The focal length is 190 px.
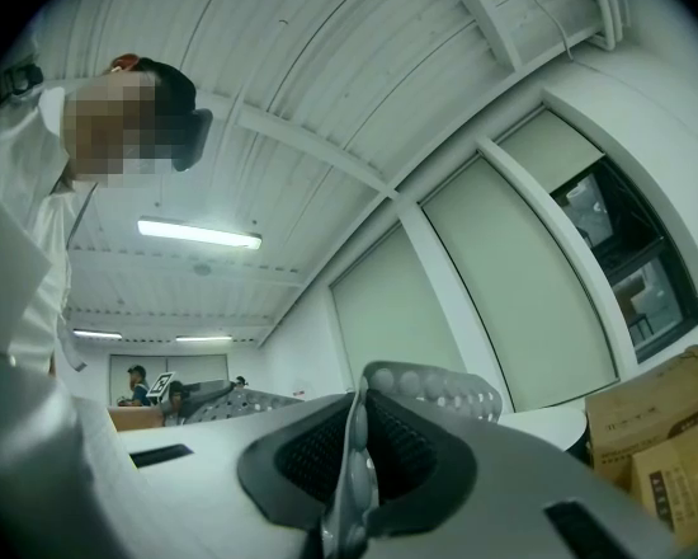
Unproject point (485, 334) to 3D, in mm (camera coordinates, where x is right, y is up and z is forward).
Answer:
(897, -357, 1053)

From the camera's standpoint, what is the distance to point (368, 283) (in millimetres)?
1924

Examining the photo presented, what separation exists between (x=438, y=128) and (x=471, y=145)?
302 mm

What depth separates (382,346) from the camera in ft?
5.481

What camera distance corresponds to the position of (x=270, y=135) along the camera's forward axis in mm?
1140

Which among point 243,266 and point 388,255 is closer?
point 388,255

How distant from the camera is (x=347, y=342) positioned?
203.7 cm

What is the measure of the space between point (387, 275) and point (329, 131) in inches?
52.78

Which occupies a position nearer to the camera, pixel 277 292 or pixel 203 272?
pixel 203 272

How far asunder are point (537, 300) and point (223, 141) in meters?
2.450

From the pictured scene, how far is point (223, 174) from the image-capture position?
143.1 cm

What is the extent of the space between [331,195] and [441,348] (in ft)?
5.766

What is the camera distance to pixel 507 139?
3.480ft

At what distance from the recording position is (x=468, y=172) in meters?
1.280

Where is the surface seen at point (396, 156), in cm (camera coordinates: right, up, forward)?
(41.0, 112.0, 156.4)

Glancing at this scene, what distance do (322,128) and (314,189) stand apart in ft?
1.939

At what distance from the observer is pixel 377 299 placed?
1804 mm

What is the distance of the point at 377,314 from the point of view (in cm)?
177.5

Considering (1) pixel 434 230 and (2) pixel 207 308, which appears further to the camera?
(2) pixel 207 308

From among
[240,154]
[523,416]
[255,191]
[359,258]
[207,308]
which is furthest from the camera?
[207,308]

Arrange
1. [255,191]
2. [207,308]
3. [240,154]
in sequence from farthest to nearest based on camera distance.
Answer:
[207,308] > [255,191] > [240,154]

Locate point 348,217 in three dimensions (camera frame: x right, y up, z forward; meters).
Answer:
(-0.013, 0.690, 2.112)

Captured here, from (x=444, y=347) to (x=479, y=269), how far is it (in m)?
0.617
